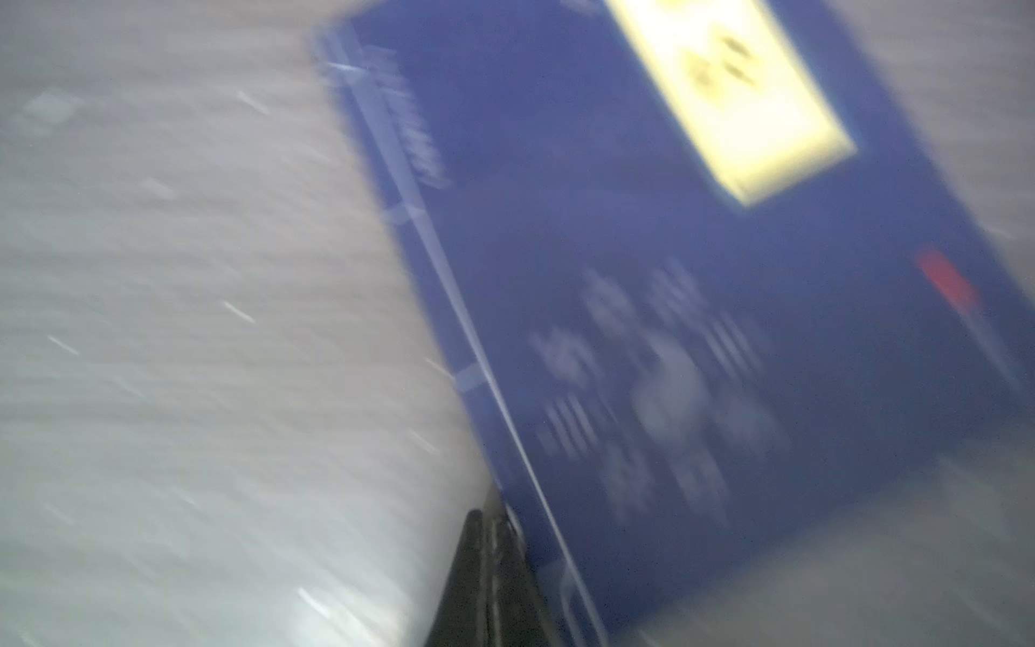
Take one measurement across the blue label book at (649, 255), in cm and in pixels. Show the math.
Actual span ≈ 13.8 cm
Endpoints: (440, 345), (917, 141)
Span in the image = √((917 − 440)² + (345 − 141)²) = 519 px
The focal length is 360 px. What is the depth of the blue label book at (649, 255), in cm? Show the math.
Distance = focal length × actual span / span in the image = 360 × 13.8 / 519 = 9.6 cm
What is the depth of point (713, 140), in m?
0.103
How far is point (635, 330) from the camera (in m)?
0.095
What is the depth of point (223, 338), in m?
0.116
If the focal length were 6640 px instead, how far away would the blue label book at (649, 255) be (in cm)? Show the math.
Distance = focal length × actual span / span in the image = 6640 × 13.8 / 519 = 176.6 cm
